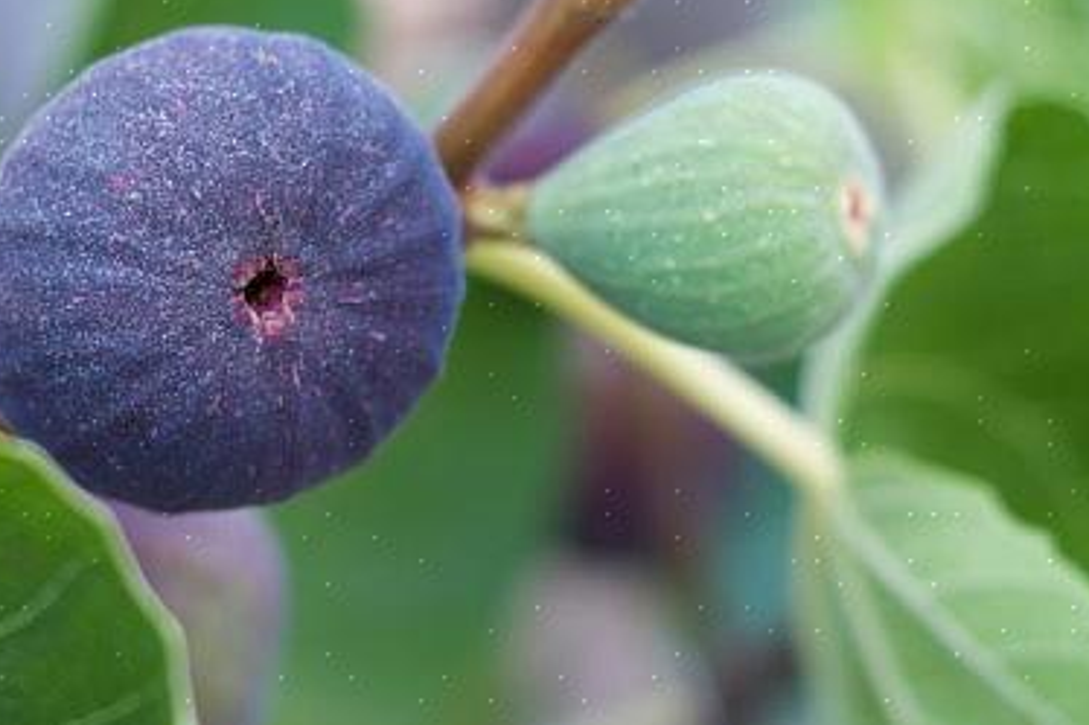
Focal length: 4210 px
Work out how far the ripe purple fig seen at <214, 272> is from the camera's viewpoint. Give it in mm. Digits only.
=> 376
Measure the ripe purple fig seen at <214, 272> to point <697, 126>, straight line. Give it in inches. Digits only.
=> 2.3
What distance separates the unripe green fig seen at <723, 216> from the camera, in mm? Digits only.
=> 409
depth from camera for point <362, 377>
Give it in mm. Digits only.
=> 388
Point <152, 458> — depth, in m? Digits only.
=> 0.381
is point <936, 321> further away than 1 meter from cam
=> No
